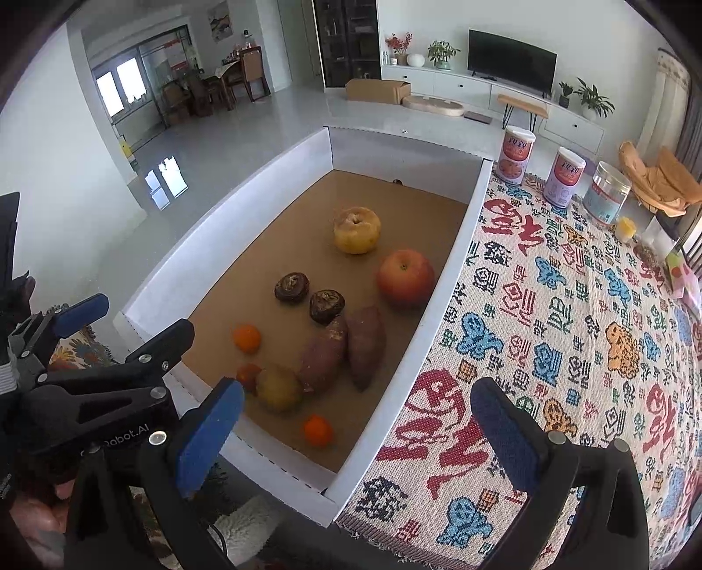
- Would you say the surface at x=549, y=387 is behind the surface at x=236, y=229, depth-wise, from the camera's view? Return a boolean.
- false
- Would you say the surface at x=335, y=175 is behind the surface at x=148, y=241, depth-wise, from the camera's view? Return a boolean.
- false
- Would you say the surface at x=328, y=140 is behind the surface at x=288, y=320, depth-wise, from the camera's view? Return a boolean.
- true
- distance from camera to the surface at x=499, y=192, in centimetres?
- about 44.1 cm
- Could you work out the distance between the surface at x=236, y=229 and the surface at x=335, y=175, in centimetres?
- about 23.5 cm
- How far is it from the surface at x=328, y=140 over to the surface at x=288, y=320, in centimetres?
- about 35.3 cm
